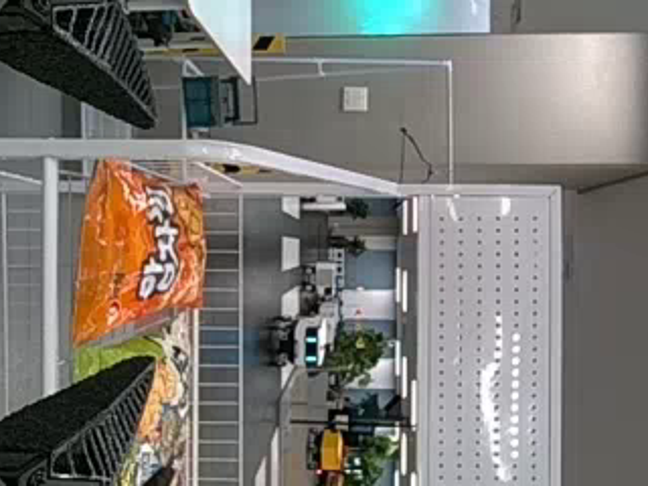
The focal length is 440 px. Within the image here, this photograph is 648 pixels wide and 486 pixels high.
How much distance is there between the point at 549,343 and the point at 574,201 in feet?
9.167

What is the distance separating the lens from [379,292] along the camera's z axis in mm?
12284

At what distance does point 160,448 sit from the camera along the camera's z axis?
18.65 inches

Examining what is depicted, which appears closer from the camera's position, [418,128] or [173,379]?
[173,379]

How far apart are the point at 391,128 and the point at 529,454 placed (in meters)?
1.853

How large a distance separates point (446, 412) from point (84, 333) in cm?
45.8

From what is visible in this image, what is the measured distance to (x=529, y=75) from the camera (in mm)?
2135

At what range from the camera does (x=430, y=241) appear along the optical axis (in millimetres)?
592

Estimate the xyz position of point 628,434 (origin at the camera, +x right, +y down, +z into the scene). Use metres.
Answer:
(1.666, 1.047, 2.344)

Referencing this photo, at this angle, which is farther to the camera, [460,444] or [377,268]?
[377,268]

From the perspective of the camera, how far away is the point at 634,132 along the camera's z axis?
210.5 cm

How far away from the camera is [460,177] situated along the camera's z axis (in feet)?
8.133

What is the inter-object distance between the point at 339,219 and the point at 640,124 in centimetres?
1035.3

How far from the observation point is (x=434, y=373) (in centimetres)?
59.4

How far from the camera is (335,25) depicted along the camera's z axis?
2.489m

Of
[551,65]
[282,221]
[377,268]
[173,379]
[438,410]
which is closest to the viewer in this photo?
[173,379]

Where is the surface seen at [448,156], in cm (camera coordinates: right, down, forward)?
(62.1, -42.9, 216.9)

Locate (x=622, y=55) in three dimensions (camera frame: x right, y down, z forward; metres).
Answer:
(1.465, -0.920, 2.096)

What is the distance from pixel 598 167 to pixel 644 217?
384 mm

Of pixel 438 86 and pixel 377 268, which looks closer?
pixel 438 86

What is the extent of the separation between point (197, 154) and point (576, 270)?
3184mm

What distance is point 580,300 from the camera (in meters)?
2.887

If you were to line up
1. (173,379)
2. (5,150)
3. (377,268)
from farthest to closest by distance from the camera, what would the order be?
(377,268) > (173,379) > (5,150)
